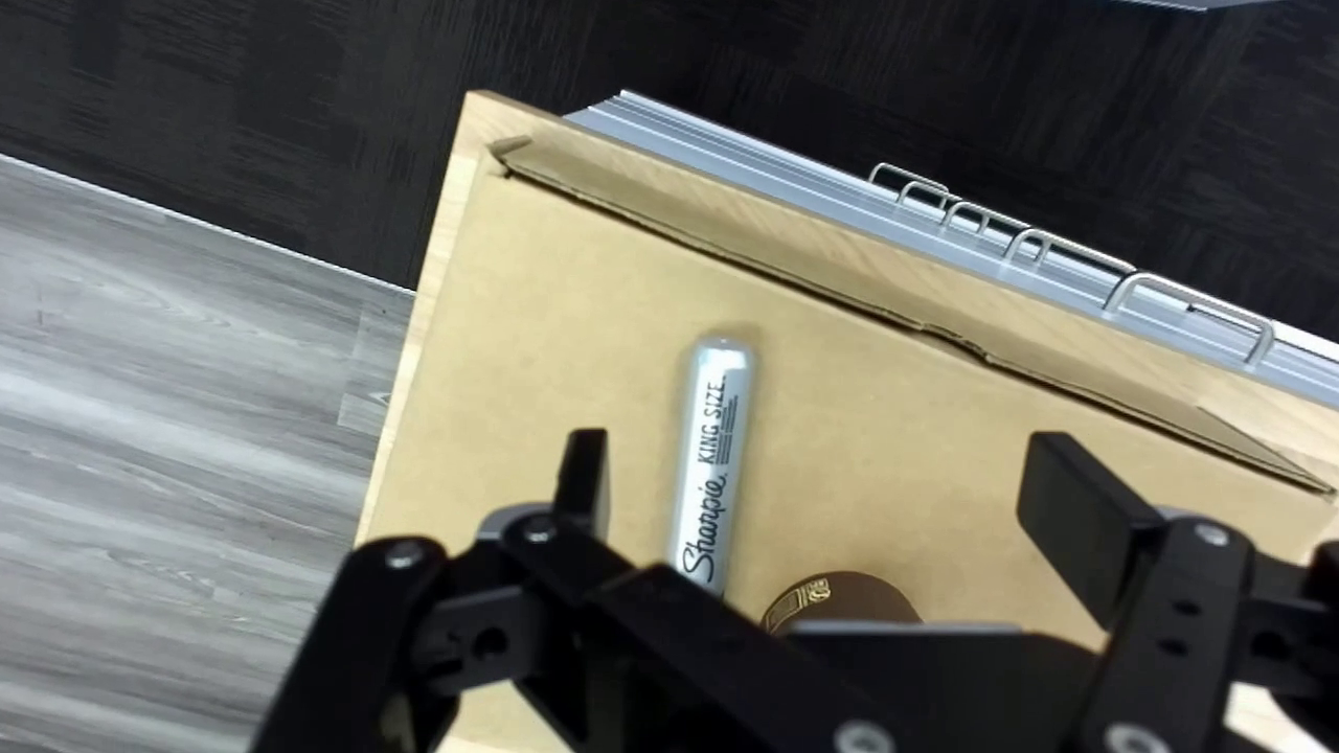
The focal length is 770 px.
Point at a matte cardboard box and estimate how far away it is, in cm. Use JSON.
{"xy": [545, 335], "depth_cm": 24.6}
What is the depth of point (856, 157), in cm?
117.8
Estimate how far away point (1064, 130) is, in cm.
117.2
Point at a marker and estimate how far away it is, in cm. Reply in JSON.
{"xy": [710, 472], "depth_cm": 24.5}
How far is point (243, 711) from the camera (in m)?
1.540
